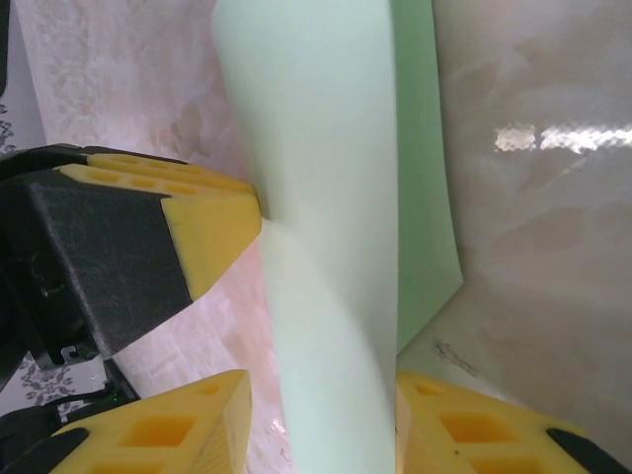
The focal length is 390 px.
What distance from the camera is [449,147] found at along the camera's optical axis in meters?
0.091

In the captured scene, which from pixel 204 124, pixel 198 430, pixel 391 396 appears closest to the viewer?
pixel 198 430

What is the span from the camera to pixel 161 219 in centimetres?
10.6

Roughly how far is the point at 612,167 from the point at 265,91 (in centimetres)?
10.7

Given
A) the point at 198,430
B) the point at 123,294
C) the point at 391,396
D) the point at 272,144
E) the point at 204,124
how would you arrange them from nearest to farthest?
the point at 198,430
the point at 391,396
the point at 123,294
the point at 272,144
the point at 204,124

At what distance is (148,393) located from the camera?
38.4cm

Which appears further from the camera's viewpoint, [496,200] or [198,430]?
[496,200]

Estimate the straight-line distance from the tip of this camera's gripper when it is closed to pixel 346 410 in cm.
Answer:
5.3

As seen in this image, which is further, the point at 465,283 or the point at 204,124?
the point at 204,124

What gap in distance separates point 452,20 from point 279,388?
15.4 centimetres

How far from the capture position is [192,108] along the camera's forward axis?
0.186 metres

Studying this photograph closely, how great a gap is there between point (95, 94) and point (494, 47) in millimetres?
323

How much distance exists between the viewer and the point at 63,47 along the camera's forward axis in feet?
1.179

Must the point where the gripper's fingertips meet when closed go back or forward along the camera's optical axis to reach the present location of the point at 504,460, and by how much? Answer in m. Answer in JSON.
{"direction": "back", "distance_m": 0.036}

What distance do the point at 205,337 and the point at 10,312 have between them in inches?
5.27

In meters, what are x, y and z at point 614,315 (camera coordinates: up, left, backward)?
(-0.014, -0.056, -0.073)

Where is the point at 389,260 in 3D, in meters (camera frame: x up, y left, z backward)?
(-0.005, -0.020, -0.106)

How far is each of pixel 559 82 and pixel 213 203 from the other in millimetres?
93

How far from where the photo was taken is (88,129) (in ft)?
1.149

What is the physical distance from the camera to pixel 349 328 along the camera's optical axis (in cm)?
12.7

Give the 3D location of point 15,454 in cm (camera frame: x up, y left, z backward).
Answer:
(-19.8, 27.9, -35.7)

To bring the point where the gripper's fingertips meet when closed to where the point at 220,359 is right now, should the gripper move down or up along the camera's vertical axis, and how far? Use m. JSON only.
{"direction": "down", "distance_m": 0.033}

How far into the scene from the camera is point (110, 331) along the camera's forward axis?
4.16 inches

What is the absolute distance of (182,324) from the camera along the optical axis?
263mm

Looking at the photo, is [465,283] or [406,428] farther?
[465,283]

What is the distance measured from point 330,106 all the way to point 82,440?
3.82 inches

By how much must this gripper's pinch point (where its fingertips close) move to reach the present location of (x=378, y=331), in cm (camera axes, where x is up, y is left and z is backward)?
(0.8, -1.8, -2.3)
